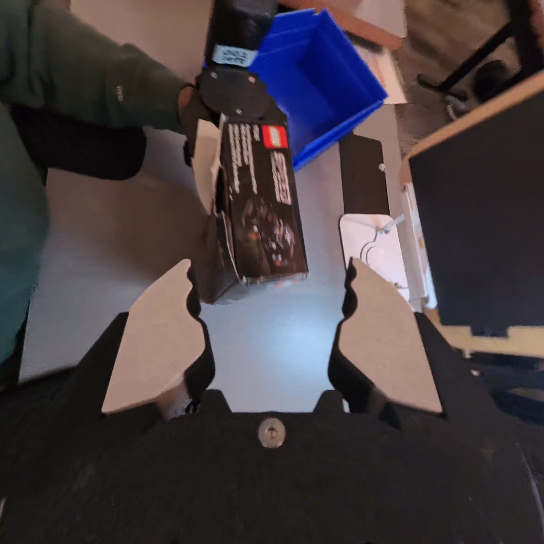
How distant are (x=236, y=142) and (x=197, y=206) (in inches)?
10.66

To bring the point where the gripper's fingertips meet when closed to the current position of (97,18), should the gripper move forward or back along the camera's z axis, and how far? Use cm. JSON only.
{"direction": "forward", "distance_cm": 28.5}

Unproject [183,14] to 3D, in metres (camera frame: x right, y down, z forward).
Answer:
(-0.188, -0.550, 0.487)

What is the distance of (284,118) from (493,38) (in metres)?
2.49

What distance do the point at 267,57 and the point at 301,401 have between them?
0.67 metres

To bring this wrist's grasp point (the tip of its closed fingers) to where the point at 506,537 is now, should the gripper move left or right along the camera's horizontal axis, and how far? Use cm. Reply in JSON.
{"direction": "right", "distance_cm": 4.1}

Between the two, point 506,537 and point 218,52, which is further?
point 218,52

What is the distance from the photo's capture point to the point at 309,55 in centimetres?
50.6

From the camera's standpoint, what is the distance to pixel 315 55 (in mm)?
498

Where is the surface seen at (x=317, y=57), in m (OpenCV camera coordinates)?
(0.100, -0.467, 0.497)

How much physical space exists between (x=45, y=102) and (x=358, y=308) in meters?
0.50

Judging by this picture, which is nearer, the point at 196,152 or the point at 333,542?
the point at 333,542

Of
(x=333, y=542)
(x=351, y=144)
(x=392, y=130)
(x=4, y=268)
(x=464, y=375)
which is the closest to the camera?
(x=333, y=542)

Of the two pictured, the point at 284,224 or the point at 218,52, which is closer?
the point at 284,224

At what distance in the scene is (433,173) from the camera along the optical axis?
365 mm

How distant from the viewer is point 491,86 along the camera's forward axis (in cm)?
202.1

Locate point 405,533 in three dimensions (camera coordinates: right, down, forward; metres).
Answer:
(0.022, 0.043, 0.037)

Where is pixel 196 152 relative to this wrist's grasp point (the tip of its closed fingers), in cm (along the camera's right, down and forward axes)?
(-7.4, -11.0, 8.1)

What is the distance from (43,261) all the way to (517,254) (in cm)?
65.9

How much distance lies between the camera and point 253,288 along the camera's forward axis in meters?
0.19

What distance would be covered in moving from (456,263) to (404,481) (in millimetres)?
391

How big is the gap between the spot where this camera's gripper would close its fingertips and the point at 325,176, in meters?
0.47

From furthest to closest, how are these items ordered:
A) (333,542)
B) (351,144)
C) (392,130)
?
(392,130) → (351,144) → (333,542)

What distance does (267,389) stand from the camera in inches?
16.32

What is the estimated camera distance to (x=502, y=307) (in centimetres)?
30.2

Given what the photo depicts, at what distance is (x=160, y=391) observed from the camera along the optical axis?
0.199 ft

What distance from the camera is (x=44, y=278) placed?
34.0 centimetres
